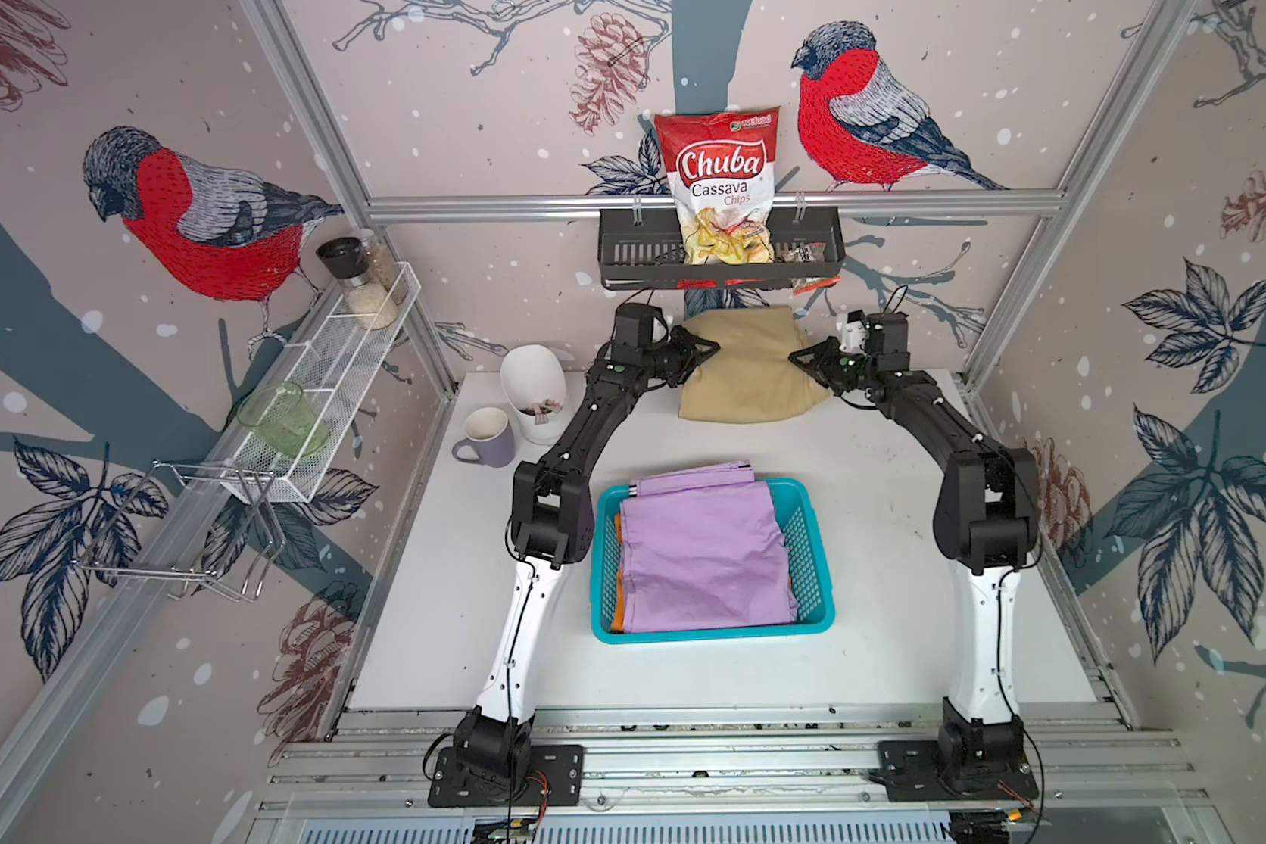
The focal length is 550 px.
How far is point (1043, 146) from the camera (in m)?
0.908
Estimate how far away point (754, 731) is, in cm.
81.0
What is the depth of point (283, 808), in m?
0.734
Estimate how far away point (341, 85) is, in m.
0.817
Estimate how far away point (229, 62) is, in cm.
72.2
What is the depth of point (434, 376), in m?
1.222
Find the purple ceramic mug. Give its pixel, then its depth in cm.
(488, 430), 106.8 cm
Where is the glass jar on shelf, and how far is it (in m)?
(375, 304), 0.842 m
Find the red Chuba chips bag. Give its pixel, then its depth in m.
(721, 163), 0.815 m
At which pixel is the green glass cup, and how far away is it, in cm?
(282, 411), 70.0 cm
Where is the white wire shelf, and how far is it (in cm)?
(285, 446), 68.3 cm
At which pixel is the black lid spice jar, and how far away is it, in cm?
(348, 260), 79.8 cm
